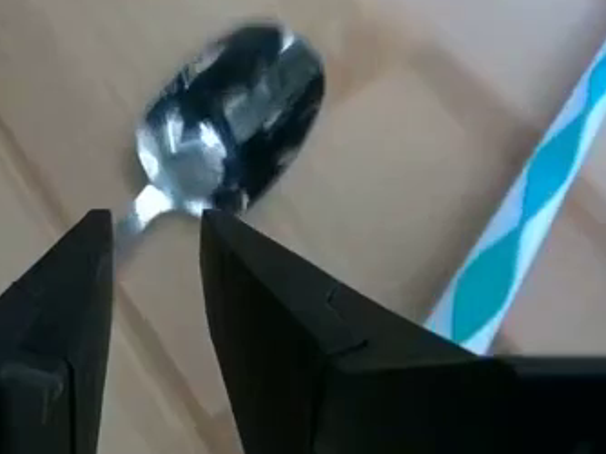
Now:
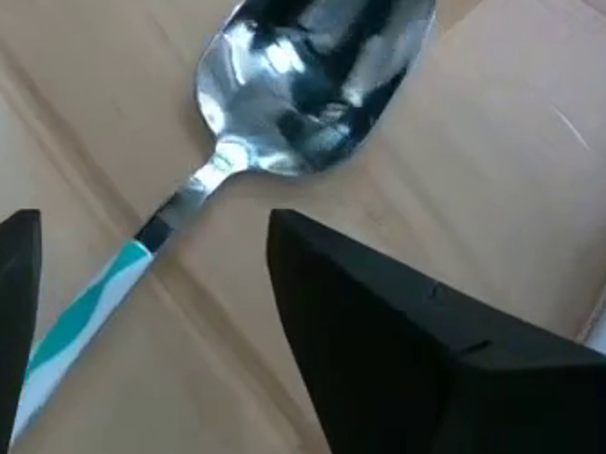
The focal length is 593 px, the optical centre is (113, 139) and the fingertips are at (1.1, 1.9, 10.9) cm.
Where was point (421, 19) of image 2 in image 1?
[314, 103]
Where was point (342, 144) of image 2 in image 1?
[246, 196]
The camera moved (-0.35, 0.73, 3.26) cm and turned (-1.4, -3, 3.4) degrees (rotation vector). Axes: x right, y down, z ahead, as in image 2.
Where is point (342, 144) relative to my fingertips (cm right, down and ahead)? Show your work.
Same point in image 1: (246, 196)
Lens distortion: small
With the camera's turn undone = (246, 196) rotated by (1.4, 3, -3.4) degrees = (281, 173)
Disparity in x = 281 - 342 = -61 px
Pixels from centre = 281 - 113 = 168 px
Depth = (focal length * move right - pixels from centre * move ahead) / disparity = (593 * (-0.35) - 168 * 3.26) / (-61) = (-207.55 - 547.68) / (-61) = -755.23 / (-61) = 12.4 cm
Right of the camera = (x - centre x) * depth / focal length = (342 - 113) * 12.4 / 593 = 4.8 cm
Down from the camera = (y - centre y) * depth / focal length = (144 - 139) * 12.4 / 593 = 0.1 cm
From the fingertips = (right, down, depth) - fingertips = (4.8, 0.1, 12.4) - (1.1, 1.9, 10.9) = (3.7, -1.8, 1.5) cm
Between the fingers? no
